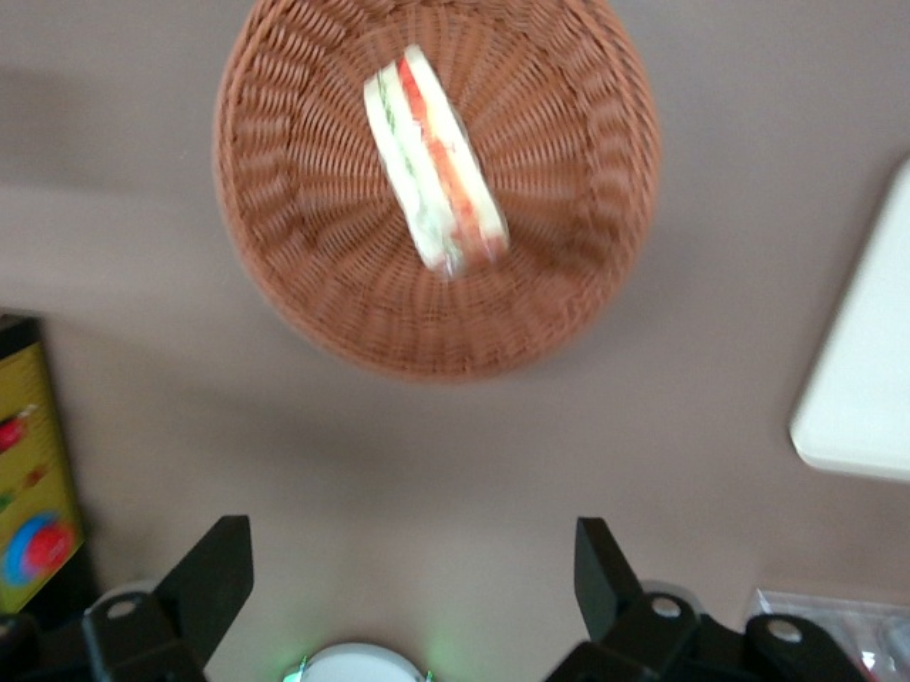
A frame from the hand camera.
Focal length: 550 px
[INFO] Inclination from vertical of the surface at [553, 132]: 85°
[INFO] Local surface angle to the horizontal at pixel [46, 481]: 89°
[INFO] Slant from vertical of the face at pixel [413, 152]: 53°
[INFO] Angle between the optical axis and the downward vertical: 23°
